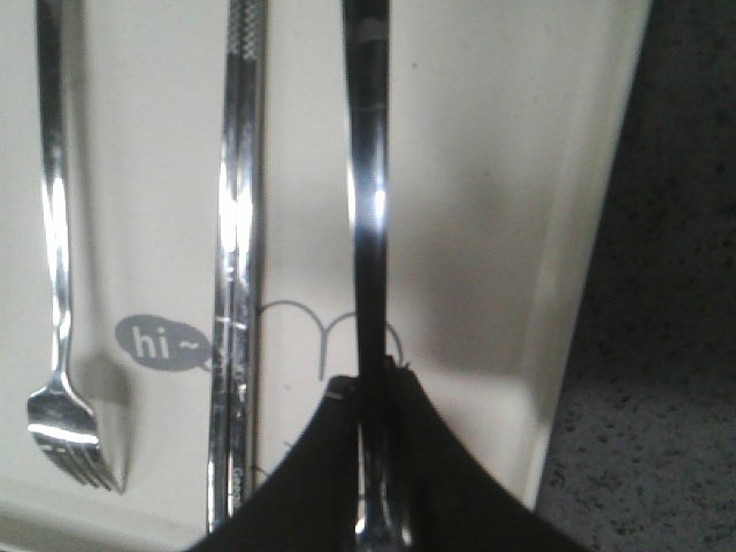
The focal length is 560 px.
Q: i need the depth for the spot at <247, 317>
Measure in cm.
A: roughly 16.3 cm
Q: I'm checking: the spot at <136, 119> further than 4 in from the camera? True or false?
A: true
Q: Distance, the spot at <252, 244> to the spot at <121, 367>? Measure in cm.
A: roughly 6.2 cm
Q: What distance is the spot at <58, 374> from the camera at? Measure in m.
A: roughly 0.171 m
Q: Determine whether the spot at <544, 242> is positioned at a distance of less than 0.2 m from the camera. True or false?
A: true
